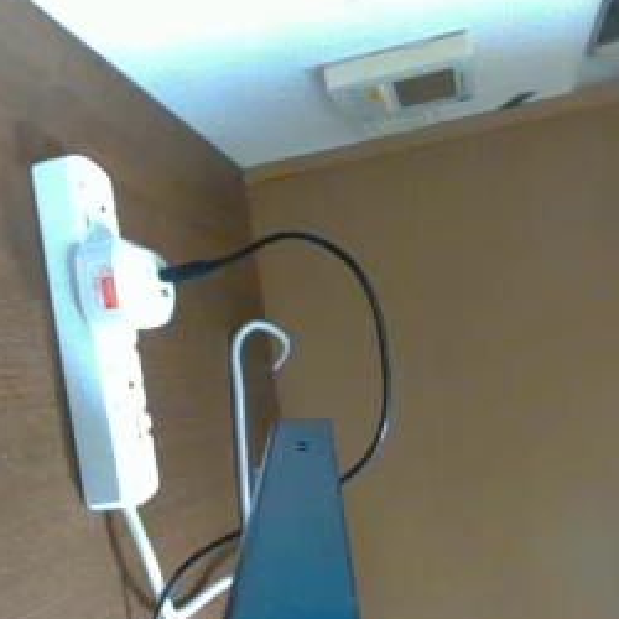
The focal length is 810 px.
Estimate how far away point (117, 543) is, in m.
0.493
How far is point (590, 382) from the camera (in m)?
0.831
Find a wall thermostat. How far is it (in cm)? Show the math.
Pixel: (394, 82)
Opposite edges: (331, 98), (471, 65)
Size in the image = √((471 - 331)² + (98 - 65)²) = 144 px
Physical size ≈ 12.0 cm
Depth = focal length · physical size / size in the image = 810 · 12.0 / 144 = 67.5 cm
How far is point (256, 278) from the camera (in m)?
0.893
